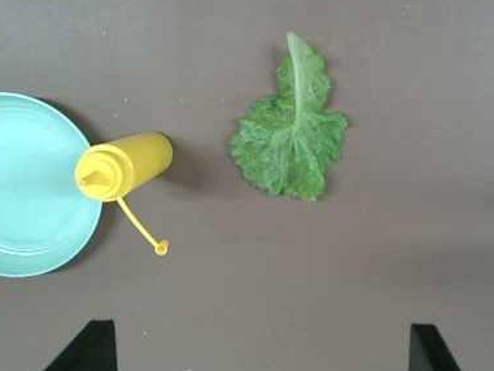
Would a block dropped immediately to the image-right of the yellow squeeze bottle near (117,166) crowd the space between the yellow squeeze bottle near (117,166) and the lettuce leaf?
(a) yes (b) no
a

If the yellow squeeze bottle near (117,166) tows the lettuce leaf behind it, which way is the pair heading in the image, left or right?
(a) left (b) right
a

